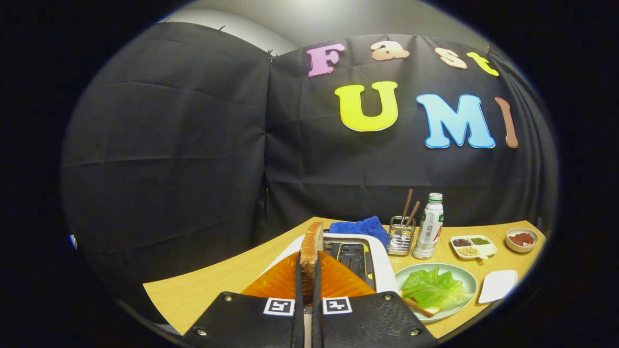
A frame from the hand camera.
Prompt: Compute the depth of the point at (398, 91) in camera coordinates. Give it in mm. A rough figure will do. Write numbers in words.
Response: six hundred sixty-eight millimetres

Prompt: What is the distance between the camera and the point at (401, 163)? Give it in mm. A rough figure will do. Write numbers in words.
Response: six hundred sixty-eight millimetres

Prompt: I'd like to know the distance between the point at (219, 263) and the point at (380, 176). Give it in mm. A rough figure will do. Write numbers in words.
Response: seven hundred ten millimetres

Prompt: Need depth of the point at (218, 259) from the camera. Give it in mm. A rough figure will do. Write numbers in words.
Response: seven hundred twenty-one millimetres

